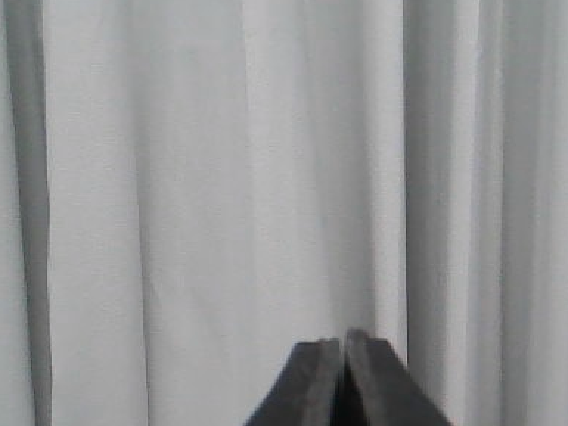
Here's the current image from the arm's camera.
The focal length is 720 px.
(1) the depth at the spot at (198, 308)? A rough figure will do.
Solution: 68cm
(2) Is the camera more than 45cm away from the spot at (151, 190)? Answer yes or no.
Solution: Yes
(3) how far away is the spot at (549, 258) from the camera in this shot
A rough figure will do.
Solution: 68cm
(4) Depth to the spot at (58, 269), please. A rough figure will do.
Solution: 65cm
